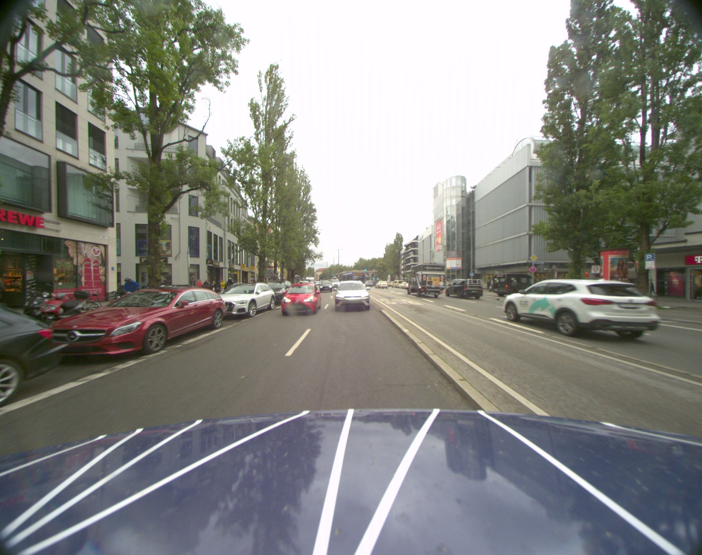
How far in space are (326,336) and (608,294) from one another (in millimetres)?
7415

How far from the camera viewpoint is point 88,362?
4.78 meters

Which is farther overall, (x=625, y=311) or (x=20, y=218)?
(x=20, y=218)

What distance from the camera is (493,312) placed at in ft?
46.5

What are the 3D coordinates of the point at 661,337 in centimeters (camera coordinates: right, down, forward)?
(679, 132, 548)

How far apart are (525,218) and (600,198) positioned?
22.5 m

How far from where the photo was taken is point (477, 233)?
5109 centimetres

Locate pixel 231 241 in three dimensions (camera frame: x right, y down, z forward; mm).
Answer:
(-18670, -5600, 39625)

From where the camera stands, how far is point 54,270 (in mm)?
13791

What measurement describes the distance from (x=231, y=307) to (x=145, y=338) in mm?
4895

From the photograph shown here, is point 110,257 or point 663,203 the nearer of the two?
point 663,203

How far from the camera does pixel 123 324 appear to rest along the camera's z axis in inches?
210

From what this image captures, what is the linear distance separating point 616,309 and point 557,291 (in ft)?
6.91

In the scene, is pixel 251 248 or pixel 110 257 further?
pixel 251 248

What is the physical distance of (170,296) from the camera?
6.91 meters

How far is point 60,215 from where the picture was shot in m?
14.5

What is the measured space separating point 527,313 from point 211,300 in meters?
11.1

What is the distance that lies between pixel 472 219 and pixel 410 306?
28.8 m

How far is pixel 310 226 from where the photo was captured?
205 ft

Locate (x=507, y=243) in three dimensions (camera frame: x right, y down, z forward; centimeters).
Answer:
(2490, -527, 4030)

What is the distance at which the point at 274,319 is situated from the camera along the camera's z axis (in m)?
11.5

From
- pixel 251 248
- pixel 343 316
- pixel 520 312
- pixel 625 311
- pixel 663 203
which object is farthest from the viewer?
pixel 251 248

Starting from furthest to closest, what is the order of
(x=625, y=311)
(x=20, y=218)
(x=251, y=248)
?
(x=251, y=248) > (x=20, y=218) > (x=625, y=311)
